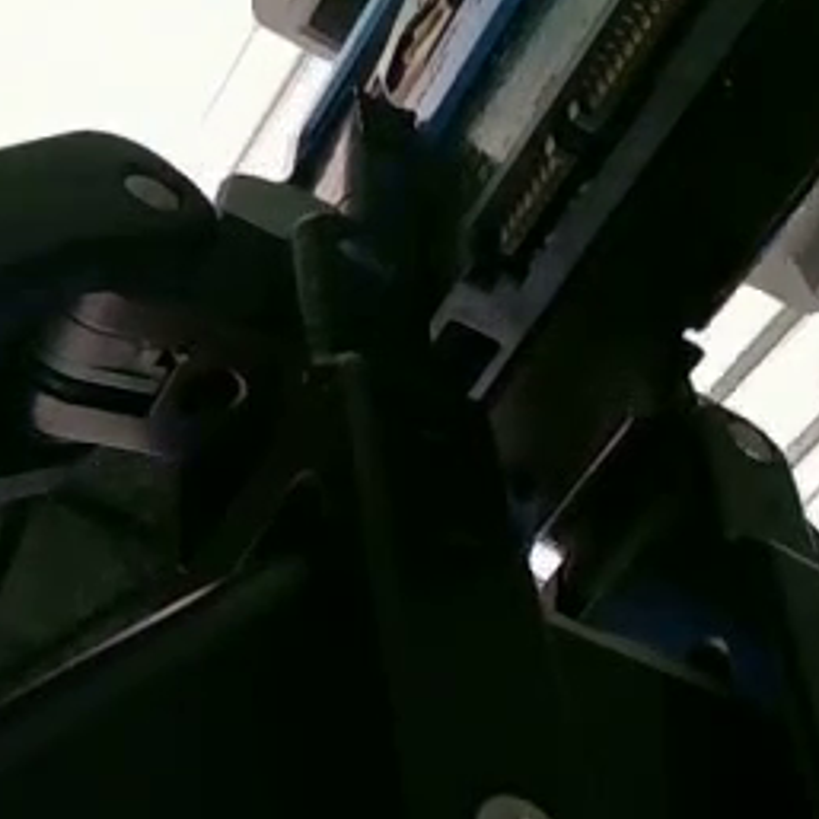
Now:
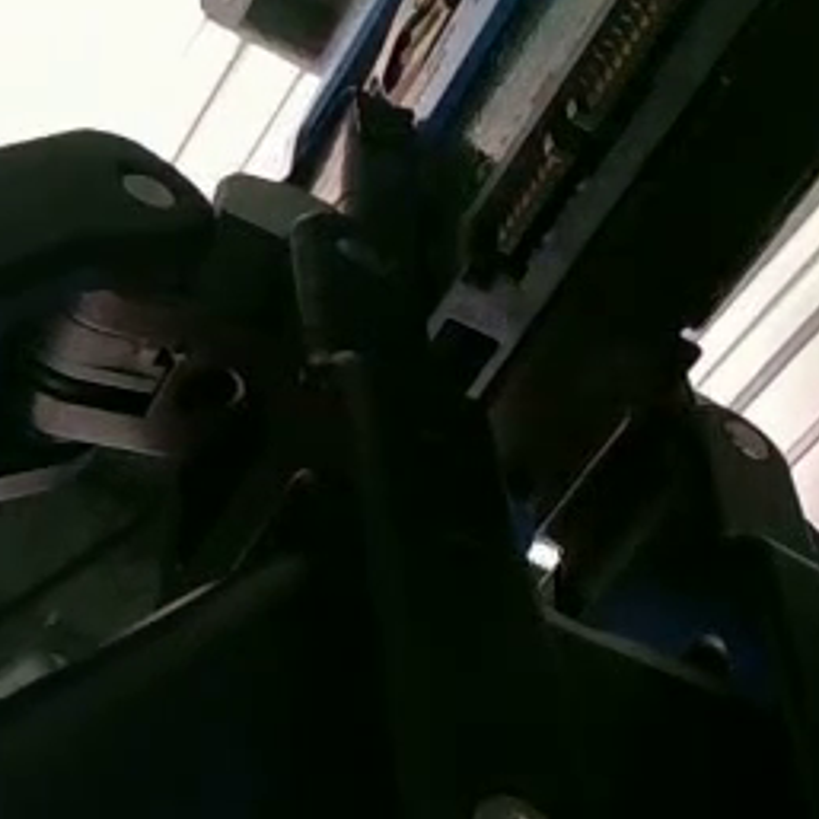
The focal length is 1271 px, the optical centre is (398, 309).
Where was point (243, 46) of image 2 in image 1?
[303, 54]
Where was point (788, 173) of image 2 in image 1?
on the gripper
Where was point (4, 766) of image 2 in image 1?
on the gripper
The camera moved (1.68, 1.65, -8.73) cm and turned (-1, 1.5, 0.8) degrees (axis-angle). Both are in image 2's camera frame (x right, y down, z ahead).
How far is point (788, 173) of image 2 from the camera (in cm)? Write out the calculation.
Same point in image 1: it moves with the camera, so can't triangulate
Estimated depth: about 11.3 cm
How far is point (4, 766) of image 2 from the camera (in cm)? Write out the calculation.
Same point in image 1: it moves with the camera, so can't triangulate
Estimated depth: about 6.4 cm
